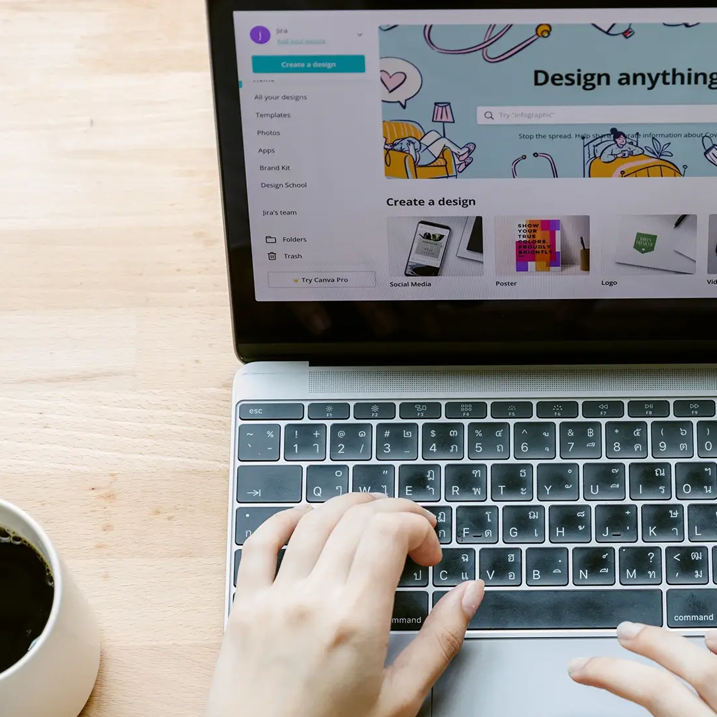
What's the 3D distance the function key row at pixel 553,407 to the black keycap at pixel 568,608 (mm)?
87

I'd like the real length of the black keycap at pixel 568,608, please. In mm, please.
91

